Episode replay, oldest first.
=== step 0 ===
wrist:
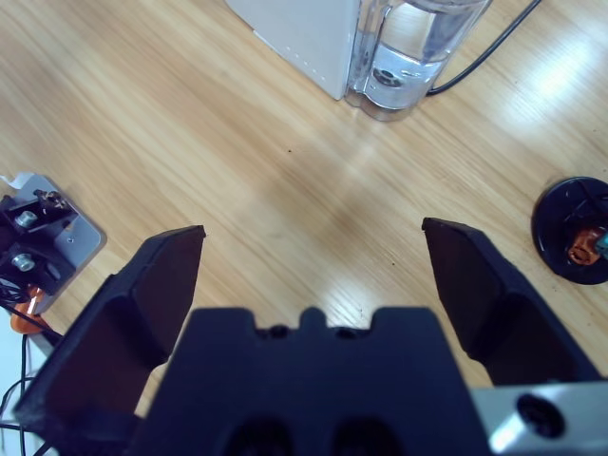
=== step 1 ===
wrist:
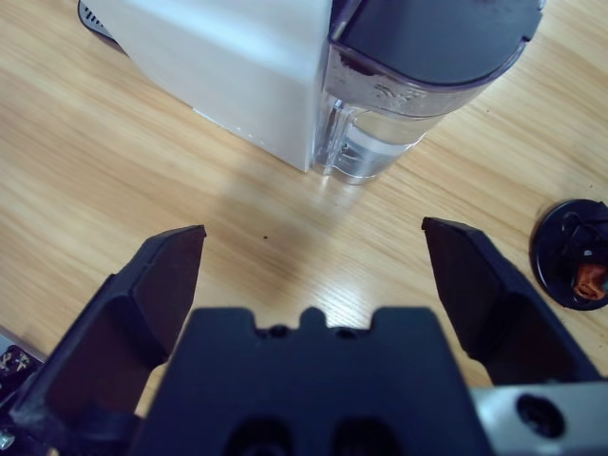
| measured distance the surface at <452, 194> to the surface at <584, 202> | 13.4 cm |
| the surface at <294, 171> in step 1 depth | 27.4 cm |
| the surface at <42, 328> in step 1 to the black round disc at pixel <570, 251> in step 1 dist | 50.7 cm |
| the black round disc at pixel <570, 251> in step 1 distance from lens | 27.0 cm |
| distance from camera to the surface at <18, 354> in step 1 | 23.4 cm |
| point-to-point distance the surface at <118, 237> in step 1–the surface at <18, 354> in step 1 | 12.9 cm |
